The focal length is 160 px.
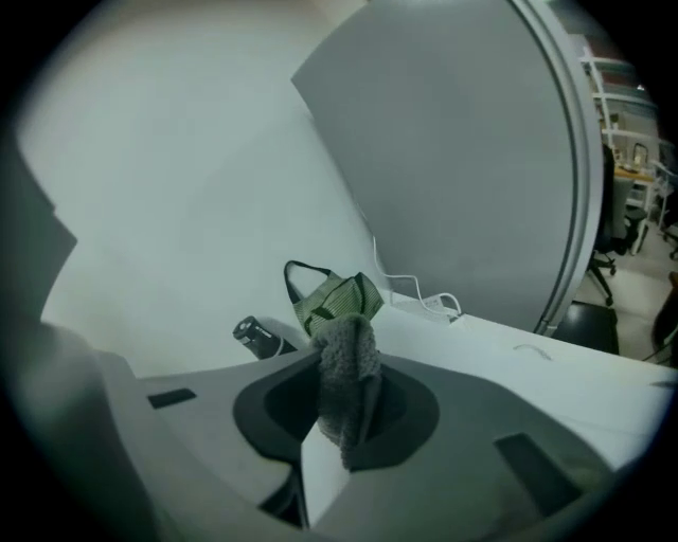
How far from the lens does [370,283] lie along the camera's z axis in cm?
42.4

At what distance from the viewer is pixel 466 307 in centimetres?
37.8

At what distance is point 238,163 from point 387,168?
15.16 inches

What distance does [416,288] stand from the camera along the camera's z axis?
486 mm

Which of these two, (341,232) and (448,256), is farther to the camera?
(341,232)

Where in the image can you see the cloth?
(349, 372)

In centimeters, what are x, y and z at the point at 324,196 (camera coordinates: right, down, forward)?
(-4.8, -23.4, 48.7)

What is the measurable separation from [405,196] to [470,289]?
0.974ft

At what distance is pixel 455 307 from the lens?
1.240 ft

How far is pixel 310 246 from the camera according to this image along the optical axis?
48.4cm

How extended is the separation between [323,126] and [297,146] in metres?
0.104

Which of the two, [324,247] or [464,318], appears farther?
[324,247]

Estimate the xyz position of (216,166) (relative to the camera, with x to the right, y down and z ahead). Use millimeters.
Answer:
(-314, -262, 308)

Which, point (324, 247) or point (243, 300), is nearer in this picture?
point (243, 300)

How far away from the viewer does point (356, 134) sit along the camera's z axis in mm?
346

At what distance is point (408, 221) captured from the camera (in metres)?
0.406

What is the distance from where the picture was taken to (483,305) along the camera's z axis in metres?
0.333

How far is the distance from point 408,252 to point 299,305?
1.171ft
